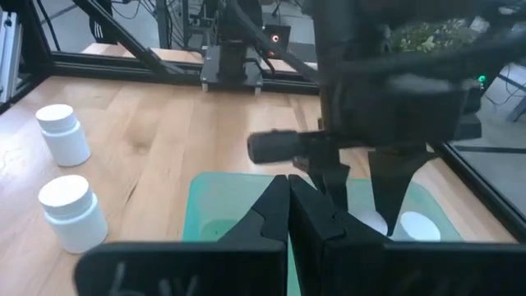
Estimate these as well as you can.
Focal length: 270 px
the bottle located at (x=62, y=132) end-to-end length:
3.0 inches
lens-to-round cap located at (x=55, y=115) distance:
12.0 inches
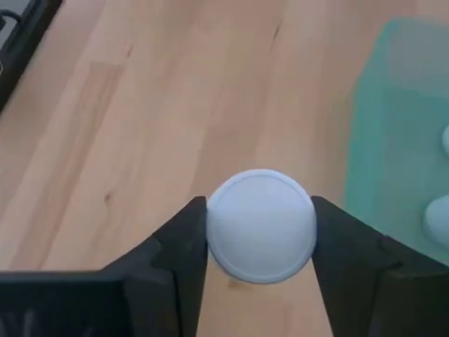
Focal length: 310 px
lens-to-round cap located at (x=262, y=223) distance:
3.6 inches
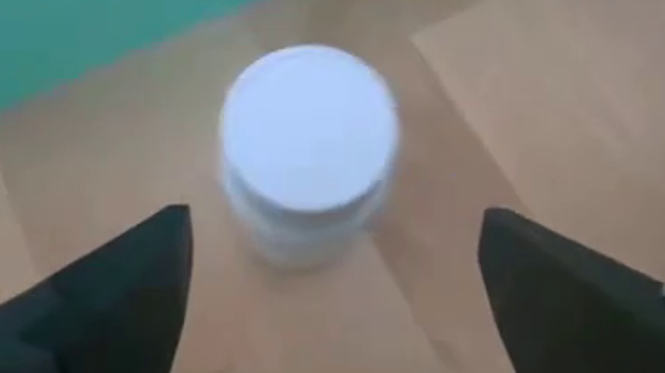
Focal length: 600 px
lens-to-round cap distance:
4.6 inches
